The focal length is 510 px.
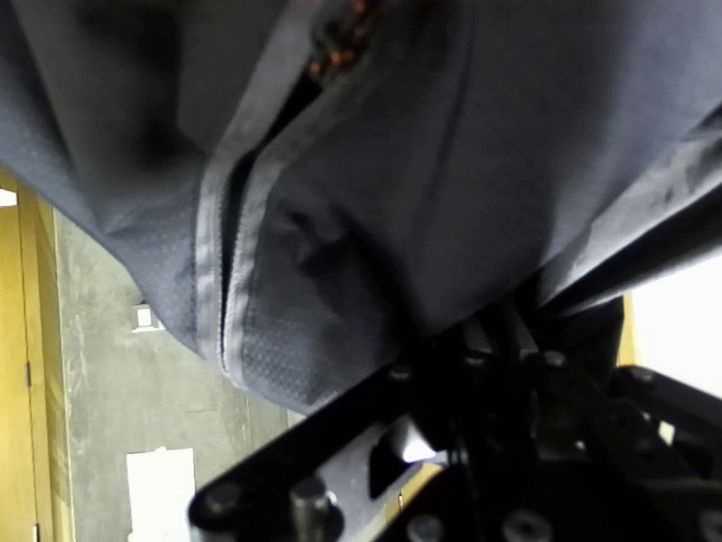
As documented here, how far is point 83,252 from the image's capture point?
173.8 cm

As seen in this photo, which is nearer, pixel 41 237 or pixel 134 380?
pixel 134 380

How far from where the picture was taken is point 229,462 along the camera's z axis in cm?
168.2

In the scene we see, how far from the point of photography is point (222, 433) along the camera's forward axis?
1687 millimetres

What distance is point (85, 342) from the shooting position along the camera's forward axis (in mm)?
1731

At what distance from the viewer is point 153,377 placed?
5.606ft

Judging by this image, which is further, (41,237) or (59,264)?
(41,237)

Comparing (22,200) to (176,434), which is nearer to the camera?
(176,434)

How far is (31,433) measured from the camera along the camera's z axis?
87.46 inches

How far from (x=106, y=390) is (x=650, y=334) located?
2035 mm

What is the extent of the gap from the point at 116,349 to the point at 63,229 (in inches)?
17.08

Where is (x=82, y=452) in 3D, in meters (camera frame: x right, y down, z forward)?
(-0.907, 0.594, 1.723)

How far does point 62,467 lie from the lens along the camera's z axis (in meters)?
1.75

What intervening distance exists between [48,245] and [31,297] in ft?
0.75

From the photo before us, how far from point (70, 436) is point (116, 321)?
1.331 feet

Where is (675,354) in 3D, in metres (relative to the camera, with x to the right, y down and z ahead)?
(1.276, 0.337, 2.035)

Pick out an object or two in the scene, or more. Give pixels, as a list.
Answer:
- black jacket [398,195]

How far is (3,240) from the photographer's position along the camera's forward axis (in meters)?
2.25
